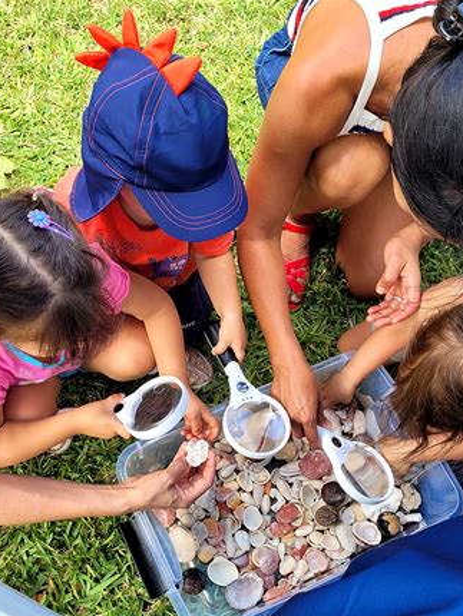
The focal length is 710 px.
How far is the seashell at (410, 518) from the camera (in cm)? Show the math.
Opposite edges: (399, 519), (421, 517)
Real size: about 4.1 cm
Apparent size = sqrt((421 - 399)^2 + (519 - 517)^2) = 22 px
Depth = focal length * real size / apparent size = 710 * 4.1 / 22 = 132.3 cm
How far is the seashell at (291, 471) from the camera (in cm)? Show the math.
Opposite edges: (278, 473), (300, 468)
Real size: about 4.2 cm
Apparent size = sqrt((300 - 278)^2 + (473 - 468)^2) = 23 px
Depth = focal length * real size / apparent size = 710 * 4.2 / 23 = 129.7 cm
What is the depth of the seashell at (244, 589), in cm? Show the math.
Opposite edges: (225, 591), (264, 591)
Real size: about 6.9 cm
Apparent size = 264 - 225 = 39 px
Depth = focal length * real size / apparent size = 710 * 6.9 / 39 = 125.6 cm
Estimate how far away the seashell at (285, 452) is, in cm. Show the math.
Opposite edges: (296, 442), (278, 460)
Real size: about 4.8 cm
Apparent size = sqrt((296 - 278)^2 + (460 - 442)^2) = 25 px
Depth = focal length * real size / apparent size = 710 * 4.8 / 25 = 136.3 cm
